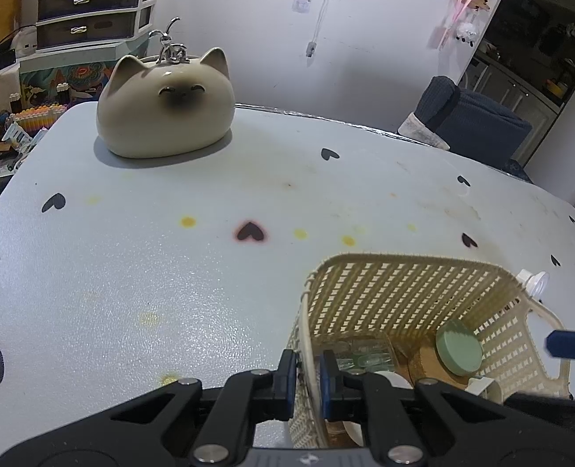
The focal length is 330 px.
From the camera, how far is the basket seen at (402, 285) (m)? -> The basket seen at (402, 285) sits about 0.207 m away.
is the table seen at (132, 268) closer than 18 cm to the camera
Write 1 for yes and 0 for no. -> 0
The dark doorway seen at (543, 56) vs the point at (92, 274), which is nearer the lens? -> That's the point at (92, 274).
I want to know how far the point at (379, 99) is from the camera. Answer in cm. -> It's 116.7 cm away.
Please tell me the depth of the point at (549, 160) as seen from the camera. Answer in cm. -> I'd say 159.9 cm.
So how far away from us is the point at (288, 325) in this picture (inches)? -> That's 10.1 in.
